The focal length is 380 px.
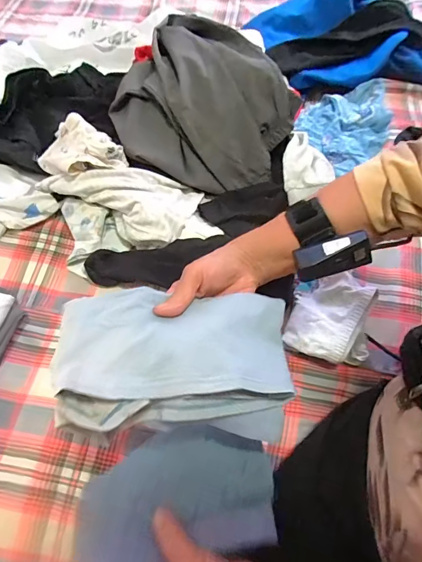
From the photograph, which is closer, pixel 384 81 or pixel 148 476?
pixel 148 476

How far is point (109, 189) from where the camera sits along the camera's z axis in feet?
1.908

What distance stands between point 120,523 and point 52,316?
0.317 m

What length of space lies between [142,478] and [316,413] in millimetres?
246

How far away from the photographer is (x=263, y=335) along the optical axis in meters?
0.370

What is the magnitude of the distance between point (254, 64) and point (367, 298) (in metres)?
0.382

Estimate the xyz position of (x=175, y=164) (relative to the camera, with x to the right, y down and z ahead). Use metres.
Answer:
(-0.057, -0.180, 0.606)

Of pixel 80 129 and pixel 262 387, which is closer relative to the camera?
pixel 262 387

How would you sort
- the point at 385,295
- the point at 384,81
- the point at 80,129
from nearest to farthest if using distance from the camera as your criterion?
1. the point at 385,295
2. the point at 80,129
3. the point at 384,81

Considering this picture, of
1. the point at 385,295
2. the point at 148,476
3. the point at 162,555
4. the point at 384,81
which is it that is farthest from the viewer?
the point at 384,81

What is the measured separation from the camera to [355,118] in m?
0.695

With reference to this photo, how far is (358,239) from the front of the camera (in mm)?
356

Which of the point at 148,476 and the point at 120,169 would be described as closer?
the point at 148,476

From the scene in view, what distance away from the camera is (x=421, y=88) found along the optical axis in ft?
2.554

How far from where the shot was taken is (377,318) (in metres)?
0.541

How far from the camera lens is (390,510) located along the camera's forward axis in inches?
12.36

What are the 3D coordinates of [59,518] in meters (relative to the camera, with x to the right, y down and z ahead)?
(-0.177, 0.279, 0.417)

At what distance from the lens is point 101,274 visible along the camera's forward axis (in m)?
0.546

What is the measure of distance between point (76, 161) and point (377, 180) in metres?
0.418

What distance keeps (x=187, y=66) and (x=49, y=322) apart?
1.451 ft

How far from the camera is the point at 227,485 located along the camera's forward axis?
350mm

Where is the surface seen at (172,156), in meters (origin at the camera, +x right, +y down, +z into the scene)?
(-0.063, -0.193, 0.606)

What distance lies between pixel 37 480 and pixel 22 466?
2.6cm
